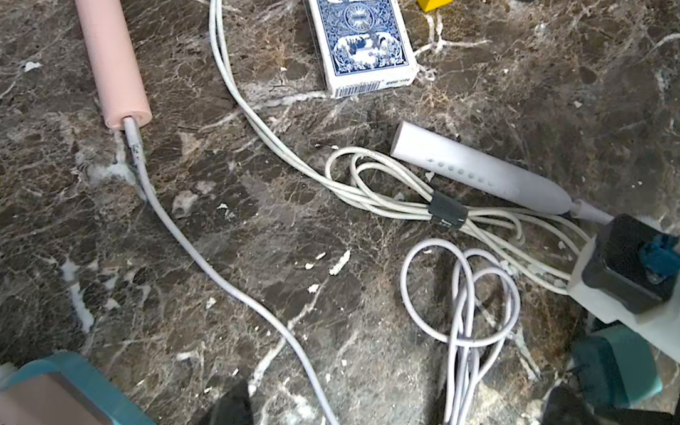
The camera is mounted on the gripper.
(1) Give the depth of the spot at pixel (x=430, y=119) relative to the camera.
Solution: I'd say 30.6 centimetres.
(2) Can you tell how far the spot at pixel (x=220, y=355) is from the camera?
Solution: About 26.1 centimetres from the camera.
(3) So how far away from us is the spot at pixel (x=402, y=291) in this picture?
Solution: 26.5 centimetres.
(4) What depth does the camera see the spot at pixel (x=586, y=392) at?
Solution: Somewhere near 27.3 centimetres.
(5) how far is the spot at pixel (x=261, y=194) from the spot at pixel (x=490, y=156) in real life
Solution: About 15.8 centimetres, straight-line.
